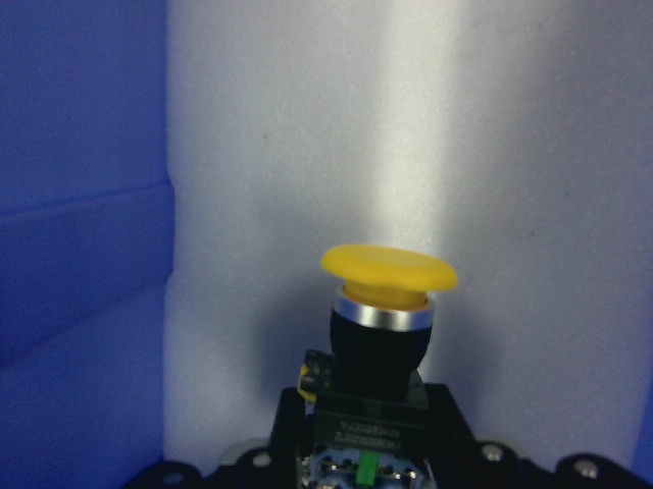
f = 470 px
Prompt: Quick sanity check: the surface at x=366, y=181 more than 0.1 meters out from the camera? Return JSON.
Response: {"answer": true}

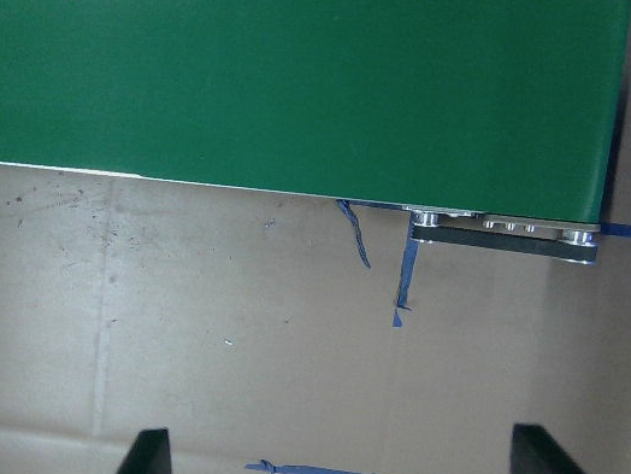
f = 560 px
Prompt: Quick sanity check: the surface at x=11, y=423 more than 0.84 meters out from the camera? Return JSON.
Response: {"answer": false}

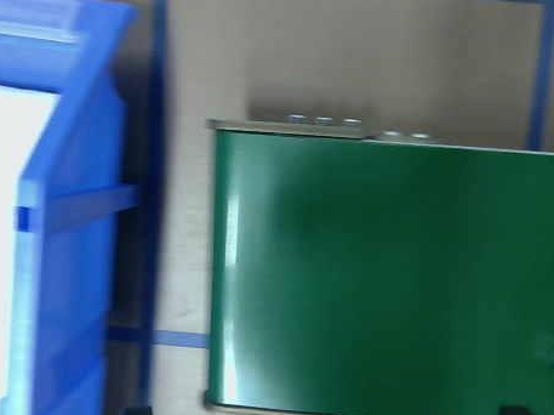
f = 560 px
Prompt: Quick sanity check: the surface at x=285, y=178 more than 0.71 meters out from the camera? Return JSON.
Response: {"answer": false}

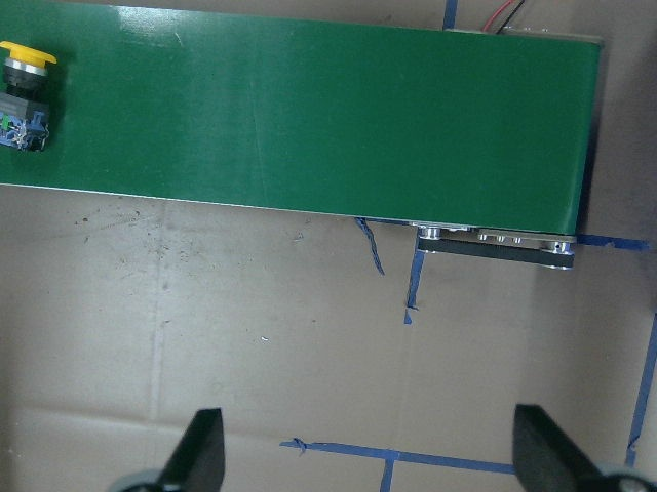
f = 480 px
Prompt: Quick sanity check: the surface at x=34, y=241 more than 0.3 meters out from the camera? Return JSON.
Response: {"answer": true}

